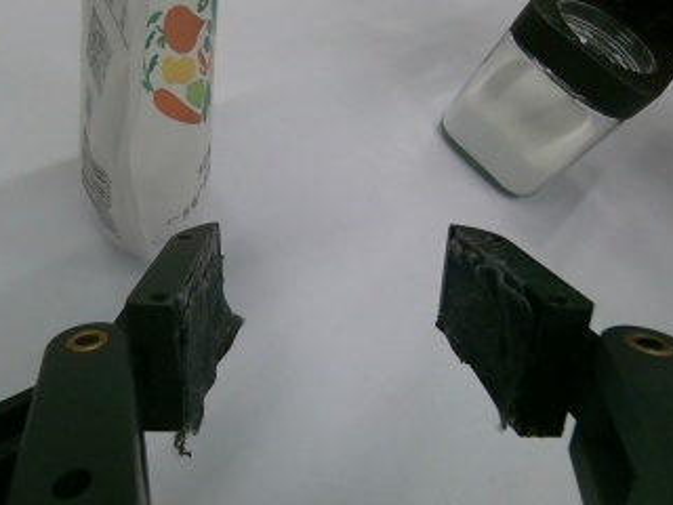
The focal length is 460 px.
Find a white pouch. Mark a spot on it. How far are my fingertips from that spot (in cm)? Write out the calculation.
Where the fingertips would meet: at (328, 260), depth ≈ 11.2 cm
White pouch: at (148, 55), depth ≈ 12.3 cm
Forward = object depth - fingertip depth = 12.3 - 11.2 = 1.1 cm
Right of the fingertips ≈ -4.8 cm
Down from the fingertips ≈ -5.5 cm
Distance = √(forward² + right² + down²) = √(1.1² + (-4.8)² + (-5.5)²) = 7.4 cm
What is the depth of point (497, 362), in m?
0.083
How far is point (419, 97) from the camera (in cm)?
28.9
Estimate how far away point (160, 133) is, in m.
0.136
